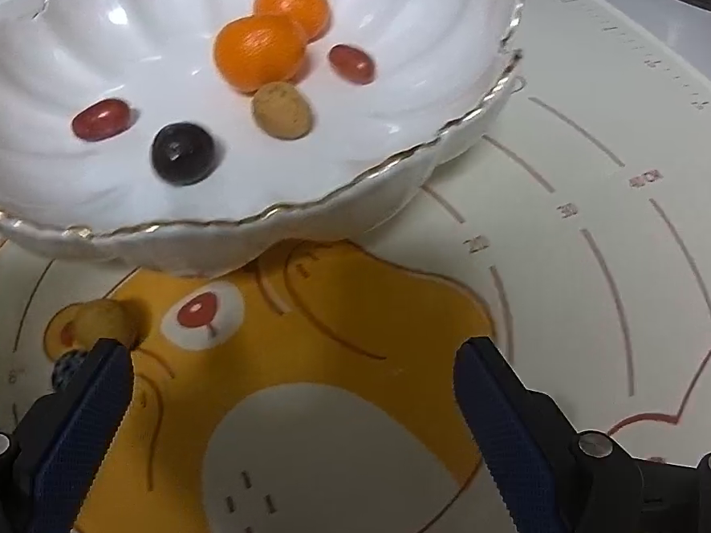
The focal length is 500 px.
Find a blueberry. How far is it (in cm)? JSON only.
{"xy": [184, 158], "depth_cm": 20.7}
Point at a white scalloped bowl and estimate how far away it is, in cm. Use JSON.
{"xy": [131, 34], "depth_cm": 30.5}
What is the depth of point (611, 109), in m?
0.238
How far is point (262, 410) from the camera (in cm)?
15.5
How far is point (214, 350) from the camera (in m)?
0.173
